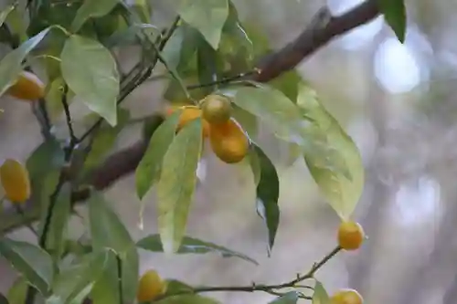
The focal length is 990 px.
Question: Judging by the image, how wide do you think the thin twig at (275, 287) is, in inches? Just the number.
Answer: 0.1

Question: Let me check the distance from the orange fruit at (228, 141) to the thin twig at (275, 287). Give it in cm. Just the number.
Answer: 13.0

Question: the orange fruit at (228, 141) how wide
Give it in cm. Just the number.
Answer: 2.5

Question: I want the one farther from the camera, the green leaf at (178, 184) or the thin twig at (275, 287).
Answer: thin twig

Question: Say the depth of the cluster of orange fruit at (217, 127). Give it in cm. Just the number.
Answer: 56.7

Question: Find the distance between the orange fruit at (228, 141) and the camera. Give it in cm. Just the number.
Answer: 57.1

